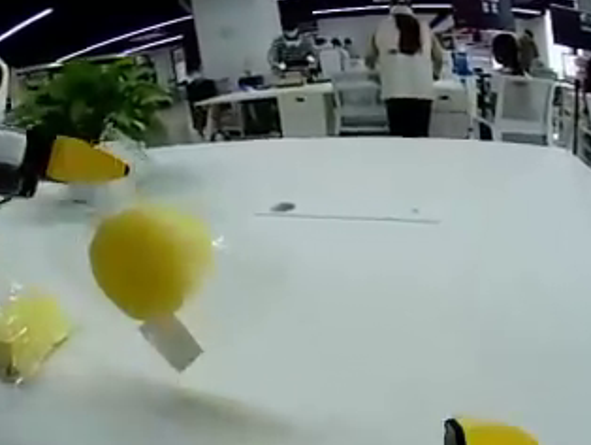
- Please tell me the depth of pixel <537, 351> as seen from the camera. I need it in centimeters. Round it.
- 29 cm
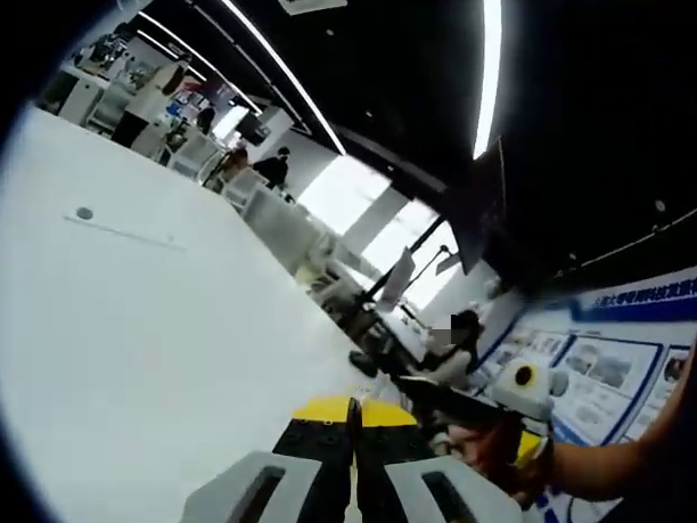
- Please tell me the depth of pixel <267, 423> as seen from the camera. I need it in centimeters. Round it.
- 23 cm
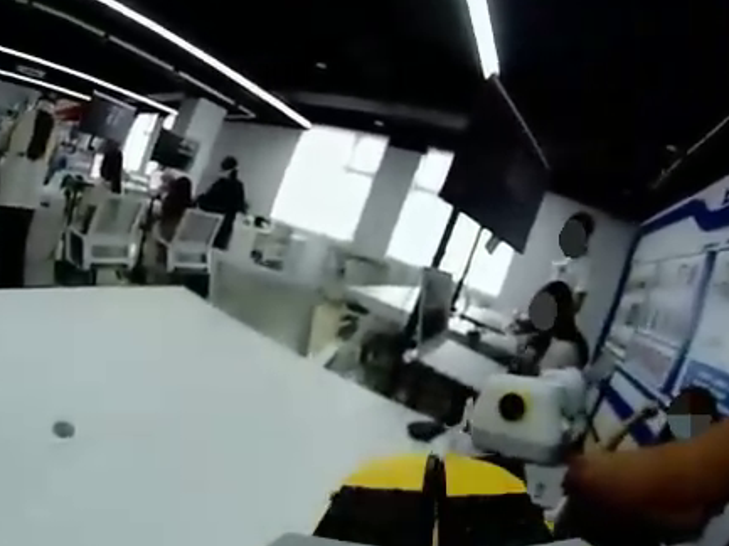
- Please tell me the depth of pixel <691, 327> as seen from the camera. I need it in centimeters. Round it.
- 159 cm
